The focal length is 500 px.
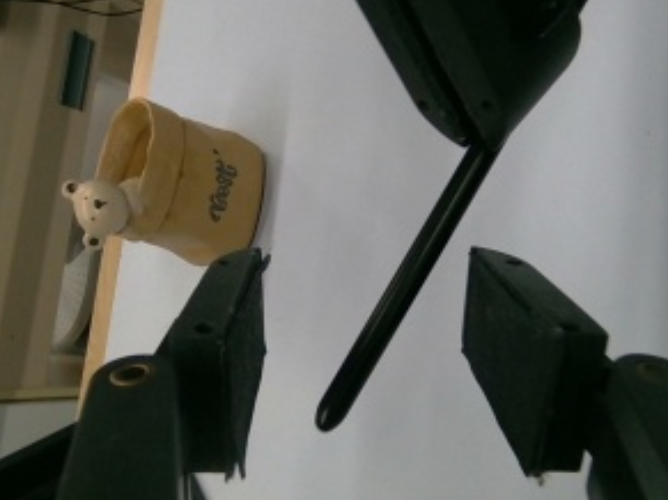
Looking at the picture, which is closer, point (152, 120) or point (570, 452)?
point (570, 452)

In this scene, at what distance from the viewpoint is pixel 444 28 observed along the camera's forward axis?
8.5 centimetres

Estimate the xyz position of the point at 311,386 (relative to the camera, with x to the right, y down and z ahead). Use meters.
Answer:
(-0.012, 0.070, 0.253)

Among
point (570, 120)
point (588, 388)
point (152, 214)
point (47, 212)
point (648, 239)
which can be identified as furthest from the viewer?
point (47, 212)

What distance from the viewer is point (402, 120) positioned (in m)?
0.239

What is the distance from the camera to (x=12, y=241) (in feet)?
4.270

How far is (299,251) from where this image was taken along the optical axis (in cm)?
27.5

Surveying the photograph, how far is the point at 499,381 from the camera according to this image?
9.0 centimetres

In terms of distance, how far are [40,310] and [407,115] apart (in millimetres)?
1407

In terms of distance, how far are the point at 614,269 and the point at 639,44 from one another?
78mm

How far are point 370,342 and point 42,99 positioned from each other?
5.176 feet

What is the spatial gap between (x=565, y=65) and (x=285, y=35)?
0.832 ft

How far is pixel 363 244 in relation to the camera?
9.61 inches

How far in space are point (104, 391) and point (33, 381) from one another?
59.39 inches

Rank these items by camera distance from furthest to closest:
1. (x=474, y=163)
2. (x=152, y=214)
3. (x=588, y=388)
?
(x=152, y=214) > (x=474, y=163) > (x=588, y=388)

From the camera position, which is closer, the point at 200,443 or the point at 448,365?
the point at 200,443

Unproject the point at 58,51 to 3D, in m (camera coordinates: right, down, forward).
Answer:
(-0.783, -0.564, 1.386)

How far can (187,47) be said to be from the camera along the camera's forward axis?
0.403 metres

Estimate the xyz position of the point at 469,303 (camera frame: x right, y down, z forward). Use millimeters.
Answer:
(28, 11, 105)

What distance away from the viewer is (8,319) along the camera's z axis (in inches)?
50.12

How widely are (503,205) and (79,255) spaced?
6.218 ft

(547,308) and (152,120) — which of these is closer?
(547,308)

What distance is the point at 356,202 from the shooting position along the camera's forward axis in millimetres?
251
